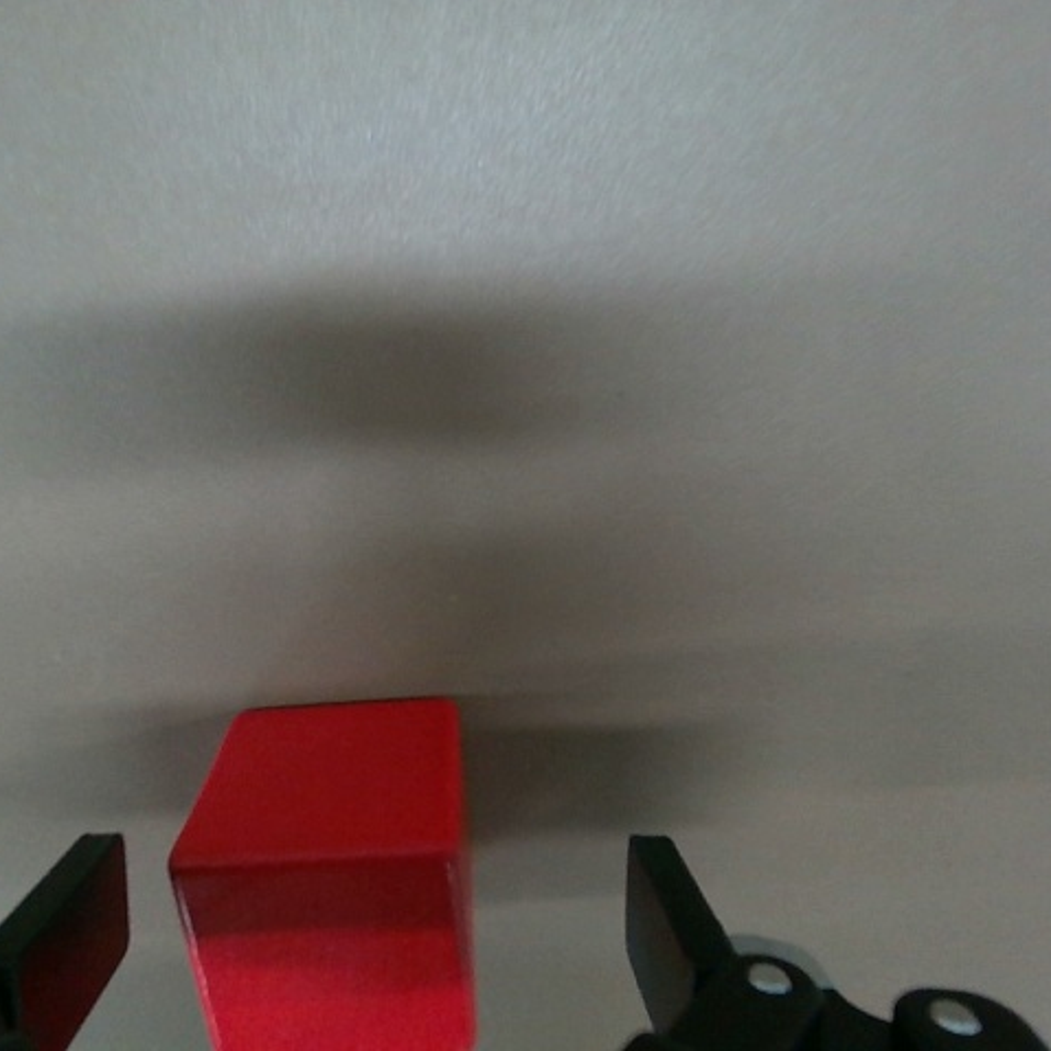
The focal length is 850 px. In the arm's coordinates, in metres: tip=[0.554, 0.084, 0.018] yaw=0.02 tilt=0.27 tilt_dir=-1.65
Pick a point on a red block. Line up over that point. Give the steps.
Red block: pixel (330, 876)
Going straight down, the gripper lands at: (379, 855)
Gap right in the picture ≈ -0.005 m
Gap up in the picture ≈ 0.020 m, after correcting for the viewing angle (in raw pixels, the point is below the landing spot)
Picture right, in the arm's axes = (cos(yaw), sin(yaw)) = (cos(0.02), sin(0.02)) = (1.000, 0.020)
Picture up, in the arm's axes = (-sin(yaw), cos(yaw)) = (-0.020, 1.000)
Move = gap right · picture right + gap up · picture up = -0.005 · (1.000, 0.020) + 0.020 · (-0.020, 1.000) = (-0.005, 0.020) m
Target = tip + move = (0.554, 0.084) + (-0.005, 0.020) = (0.549, 0.104) m
Length of the move = √((-0.005)² + 0.020²) = 0.021 m
Lined up to begin with (within 0.02 m)? 0.021 ≥ 0.02, so no
